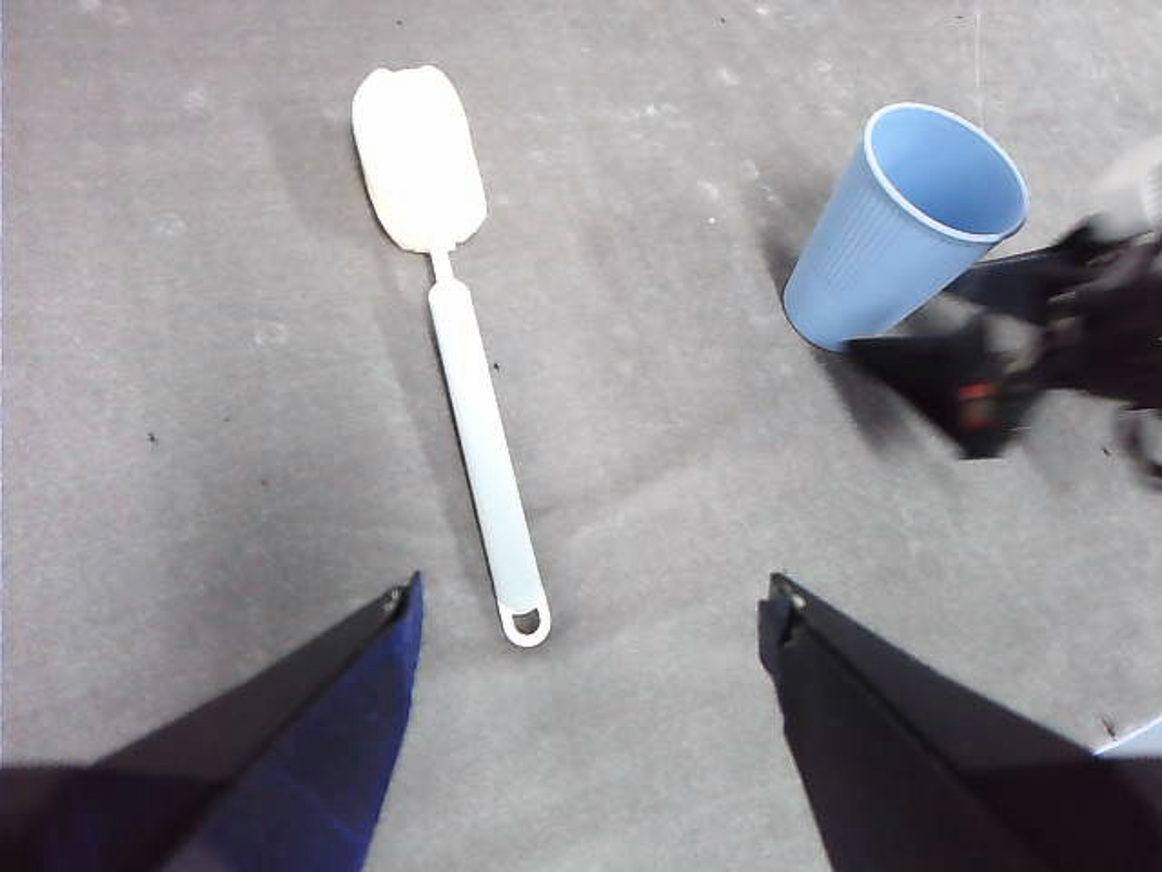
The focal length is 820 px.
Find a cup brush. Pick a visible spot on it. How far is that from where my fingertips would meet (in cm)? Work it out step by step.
Where the fingertips would meet: at (594, 603), depth ≈ 13.3 cm
Cup brush: at (478, 409), depth ≈ 35.0 cm
Ahead = object depth - fingertip depth = 35.0 - 13.3 = 21.7 cm
Right of the fingertips ≈ -5.0 cm
Down from the fingertips ≈ -3.9 cm
Straight-line distance = sqrt(ahead^2 + right^2 + down^2) = sqrt(21.7^2 + (-5.0)^2 + (-3.9)^2) = 22.6 cm
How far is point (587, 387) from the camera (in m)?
0.398
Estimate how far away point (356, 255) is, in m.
0.401
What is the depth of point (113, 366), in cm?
34.1
